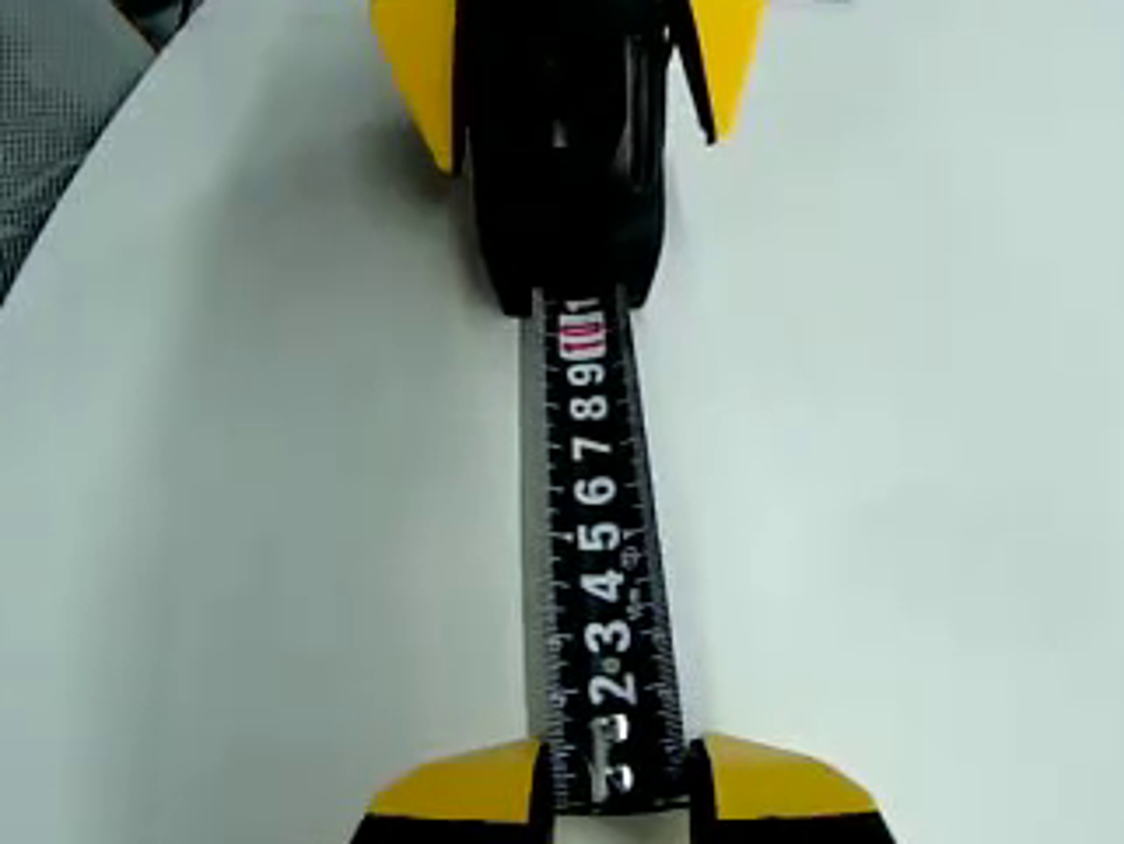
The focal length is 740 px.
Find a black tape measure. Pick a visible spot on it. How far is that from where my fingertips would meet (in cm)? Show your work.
Where the fingertips would meet: at (650, 735), depth ≈ 12.5 cm
Black tape measure: at (611, 719), depth ≈ 11.8 cm
Ahead = object depth − fingertip depth = 11.8 − 12.5 = -0.7 cm
Right of the fingertips ≈ -0.7 cm
Down from the fingertips ≈ -0.7 cm
Total distance = √(ahead² + right² + down²) = √((-0.7)² + (-0.7)² + (-0.7)²) = 1.2 cm
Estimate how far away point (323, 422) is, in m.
0.164
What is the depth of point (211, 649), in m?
0.131
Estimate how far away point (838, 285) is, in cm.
18.8
